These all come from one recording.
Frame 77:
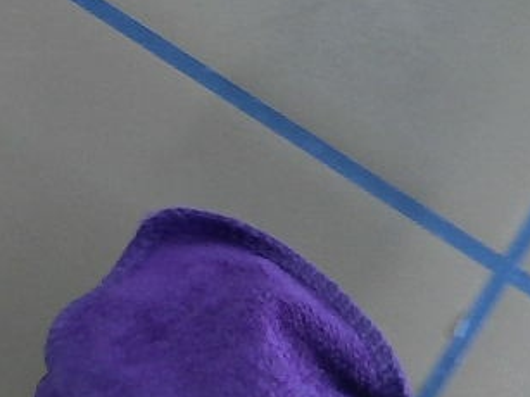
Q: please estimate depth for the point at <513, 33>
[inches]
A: About 18 inches.
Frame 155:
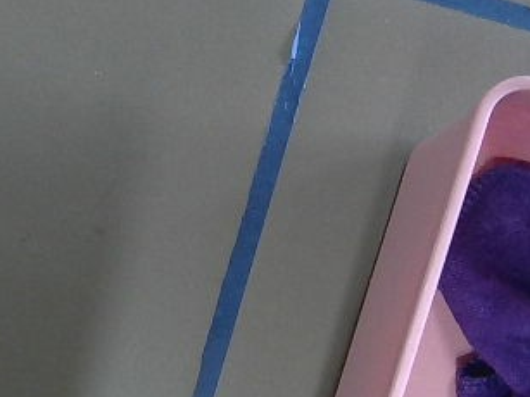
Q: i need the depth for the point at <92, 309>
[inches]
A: About 14 inches.
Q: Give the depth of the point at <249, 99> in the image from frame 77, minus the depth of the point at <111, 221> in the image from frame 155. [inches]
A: 3 inches.
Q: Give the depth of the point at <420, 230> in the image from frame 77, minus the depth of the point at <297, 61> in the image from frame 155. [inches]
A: 3 inches.
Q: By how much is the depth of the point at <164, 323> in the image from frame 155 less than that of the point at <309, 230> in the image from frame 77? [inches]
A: 3 inches.
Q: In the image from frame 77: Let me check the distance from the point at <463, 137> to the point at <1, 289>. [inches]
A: About 10 inches.
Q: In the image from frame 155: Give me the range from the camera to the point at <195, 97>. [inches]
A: About 14 inches.
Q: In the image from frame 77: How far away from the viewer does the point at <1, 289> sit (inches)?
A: About 16 inches.
